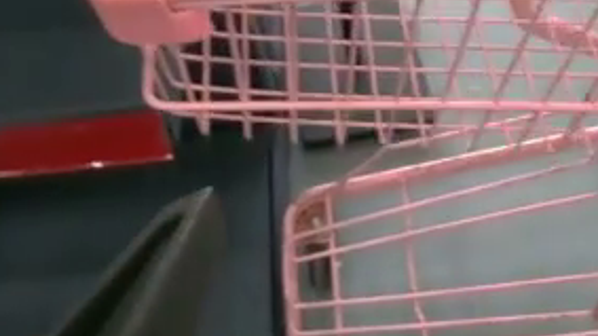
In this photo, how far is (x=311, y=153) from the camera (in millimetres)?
1166

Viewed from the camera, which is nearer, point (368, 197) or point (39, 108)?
point (39, 108)

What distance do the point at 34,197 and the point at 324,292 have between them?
16.15 inches

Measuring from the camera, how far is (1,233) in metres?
1.014

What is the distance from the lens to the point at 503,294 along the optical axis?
95.6 cm

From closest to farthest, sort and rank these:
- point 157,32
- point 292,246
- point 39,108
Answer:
1. point 157,32
2. point 39,108
3. point 292,246

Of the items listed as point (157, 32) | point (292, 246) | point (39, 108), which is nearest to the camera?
point (157, 32)

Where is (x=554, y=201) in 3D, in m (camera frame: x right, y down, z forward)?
(0.383, 0.049, 1.003)

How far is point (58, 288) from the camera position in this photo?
94.9 cm

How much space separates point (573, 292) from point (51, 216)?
0.725m

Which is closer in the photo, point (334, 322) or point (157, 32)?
point (157, 32)

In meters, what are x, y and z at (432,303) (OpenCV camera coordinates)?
(0.188, 0.192, 0.962)

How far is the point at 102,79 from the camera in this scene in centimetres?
58.5

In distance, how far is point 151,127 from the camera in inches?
22.49

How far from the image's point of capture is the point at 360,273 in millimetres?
993

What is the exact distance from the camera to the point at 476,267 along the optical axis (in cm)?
98.7

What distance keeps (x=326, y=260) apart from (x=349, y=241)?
5.2 cm

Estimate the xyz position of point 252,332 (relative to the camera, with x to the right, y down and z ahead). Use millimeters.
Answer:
(-55, 205, 872)

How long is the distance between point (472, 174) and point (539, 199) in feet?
0.369

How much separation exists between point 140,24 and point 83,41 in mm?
321

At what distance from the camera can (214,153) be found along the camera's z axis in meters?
1.010

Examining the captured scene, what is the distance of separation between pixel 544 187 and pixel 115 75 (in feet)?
2.253
